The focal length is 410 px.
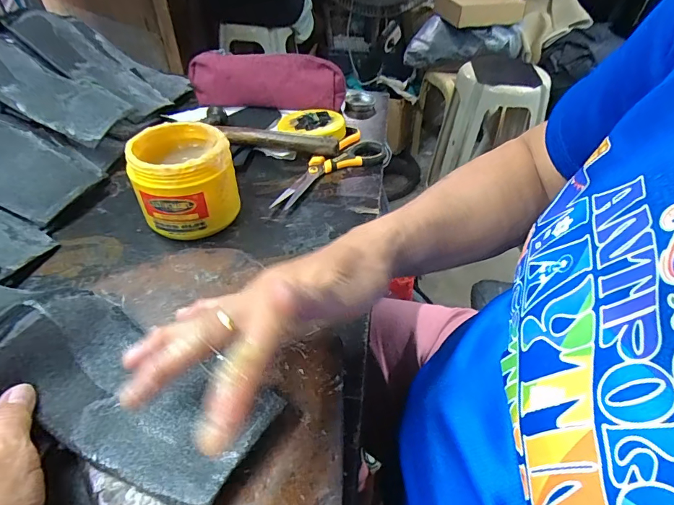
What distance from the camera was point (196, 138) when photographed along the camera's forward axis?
17.05 inches

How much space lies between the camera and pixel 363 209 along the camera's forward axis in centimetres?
45.8

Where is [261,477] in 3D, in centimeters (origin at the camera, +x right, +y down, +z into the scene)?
(-4.4, 13.3, 24.3)

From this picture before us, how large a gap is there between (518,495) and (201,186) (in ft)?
1.091

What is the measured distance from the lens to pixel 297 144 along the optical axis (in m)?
0.512

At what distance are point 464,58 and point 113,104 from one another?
1282mm

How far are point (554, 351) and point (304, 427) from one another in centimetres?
16.0

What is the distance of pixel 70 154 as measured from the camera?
1.529 ft

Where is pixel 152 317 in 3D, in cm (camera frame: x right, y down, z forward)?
(-14.5, 5.1, 32.9)

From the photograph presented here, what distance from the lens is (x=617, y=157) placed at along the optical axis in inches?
7.85

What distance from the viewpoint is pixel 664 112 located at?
182mm

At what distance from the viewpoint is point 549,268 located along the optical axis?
0.690 feet

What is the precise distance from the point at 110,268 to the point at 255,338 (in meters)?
0.247

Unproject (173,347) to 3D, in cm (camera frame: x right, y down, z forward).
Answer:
(-8.9, 5.2, 22.7)

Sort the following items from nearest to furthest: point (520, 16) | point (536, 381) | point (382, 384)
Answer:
point (536, 381), point (382, 384), point (520, 16)

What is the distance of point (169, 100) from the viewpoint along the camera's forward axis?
0.612 metres

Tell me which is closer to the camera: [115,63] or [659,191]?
[659,191]

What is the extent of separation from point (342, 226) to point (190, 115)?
32.7 centimetres

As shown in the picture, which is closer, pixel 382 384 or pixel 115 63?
pixel 382 384

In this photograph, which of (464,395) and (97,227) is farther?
(97,227)

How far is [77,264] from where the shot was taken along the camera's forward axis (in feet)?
1.301

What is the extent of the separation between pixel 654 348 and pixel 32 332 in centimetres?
33.6

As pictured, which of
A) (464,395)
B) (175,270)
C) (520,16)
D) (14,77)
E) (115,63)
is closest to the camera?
(464,395)
